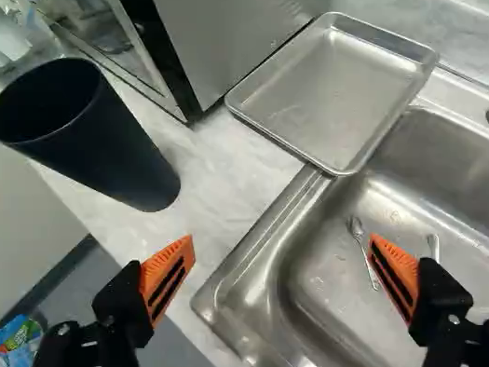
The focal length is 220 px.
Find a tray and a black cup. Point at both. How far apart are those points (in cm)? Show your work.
Tray: at (330, 93), depth ≈ 37.7 cm
Black cup: at (61, 115), depth ≈ 20.7 cm
Offset in the image plane ≈ 31.0 cm
Depth offset = 37.7 − 20.7 = 17.0 cm
Total distance = √(offset in the image plane² + depth offset²) = √(31.0² + 17.0²) = 35.4 cm
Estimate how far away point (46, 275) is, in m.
0.994
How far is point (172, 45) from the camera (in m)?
0.237
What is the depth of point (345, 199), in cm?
48.7
